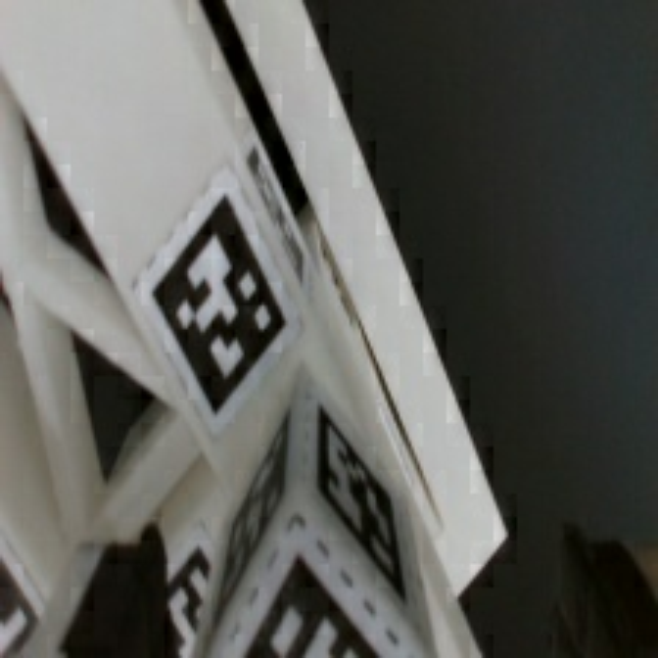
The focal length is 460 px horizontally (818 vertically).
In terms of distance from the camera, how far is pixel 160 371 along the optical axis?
0.109m

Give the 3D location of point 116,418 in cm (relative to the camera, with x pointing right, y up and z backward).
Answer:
(-9.7, -2.4, -20.7)

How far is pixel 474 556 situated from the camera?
0.200 metres

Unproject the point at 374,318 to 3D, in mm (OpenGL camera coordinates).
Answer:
(15, 1, -177)

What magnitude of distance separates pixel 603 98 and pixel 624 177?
2.3 cm

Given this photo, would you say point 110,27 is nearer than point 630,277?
Yes

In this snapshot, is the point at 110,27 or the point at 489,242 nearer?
the point at 110,27

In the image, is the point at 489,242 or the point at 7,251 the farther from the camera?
the point at 489,242

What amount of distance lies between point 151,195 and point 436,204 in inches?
5.21

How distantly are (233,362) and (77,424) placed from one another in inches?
1.79

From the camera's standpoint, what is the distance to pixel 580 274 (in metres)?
0.209

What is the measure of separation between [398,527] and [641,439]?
19.0cm

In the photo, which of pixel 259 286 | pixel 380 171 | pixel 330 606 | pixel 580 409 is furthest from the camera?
pixel 580 409

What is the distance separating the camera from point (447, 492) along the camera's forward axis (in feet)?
0.634

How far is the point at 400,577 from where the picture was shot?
84 millimetres

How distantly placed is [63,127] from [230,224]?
3.3 cm

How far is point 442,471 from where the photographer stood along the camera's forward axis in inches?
7.53

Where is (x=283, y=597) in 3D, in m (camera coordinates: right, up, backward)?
(-0.008, -0.024, -0.074)

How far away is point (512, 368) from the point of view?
0.215m

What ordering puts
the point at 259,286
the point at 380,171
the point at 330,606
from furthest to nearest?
the point at 380,171, the point at 259,286, the point at 330,606

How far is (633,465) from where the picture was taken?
22.9cm

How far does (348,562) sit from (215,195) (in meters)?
0.050

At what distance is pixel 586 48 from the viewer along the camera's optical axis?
0.191 m
